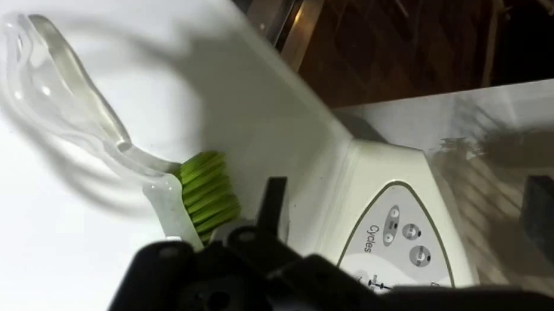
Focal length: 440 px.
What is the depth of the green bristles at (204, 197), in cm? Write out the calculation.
Actual size ≈ 4.6 cm
Endpoints: (183, 204), (233, 189)
Size in the image = √((233 − 183)² + (204 − 189)²) = 52 px
Distance from the camera = focal length × actual size ÷ size in the image = 440 × 4.6 ÷ 52 = 38.9 cm
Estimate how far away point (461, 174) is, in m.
0.819
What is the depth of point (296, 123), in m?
0.477
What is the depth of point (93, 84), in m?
0.311
